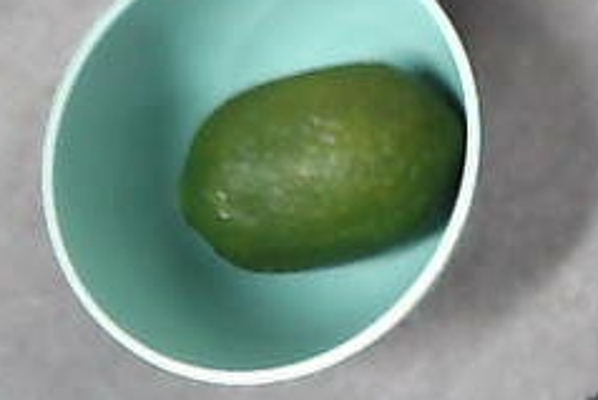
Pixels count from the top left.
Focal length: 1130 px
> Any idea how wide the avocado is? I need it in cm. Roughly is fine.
approx. 5cm
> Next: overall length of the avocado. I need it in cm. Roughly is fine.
approx. 8cm
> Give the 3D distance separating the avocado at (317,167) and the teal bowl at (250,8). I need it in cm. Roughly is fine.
approx. 6cm
